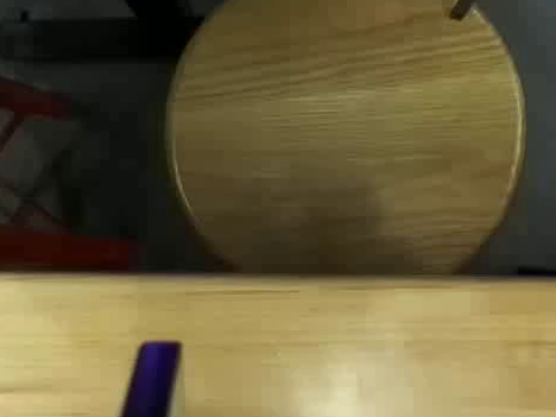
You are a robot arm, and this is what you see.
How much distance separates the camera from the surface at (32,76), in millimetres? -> The surface at (32,76) lies at roughly 1493 millimetres from the camera.
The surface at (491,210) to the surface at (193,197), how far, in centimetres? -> Going straight from the surface at (491,210) to the surface at (193,197) covers 27.8 centimetres.
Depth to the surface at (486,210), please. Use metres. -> Looking through the camera, the surface at (486,210) is about 0.816 metres away.
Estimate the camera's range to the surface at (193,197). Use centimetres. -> The surface at (193,197) has a depth from the camera of 82.0 centimetres.
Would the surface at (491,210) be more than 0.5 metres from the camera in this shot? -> Yes
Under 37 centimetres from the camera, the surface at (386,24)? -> No
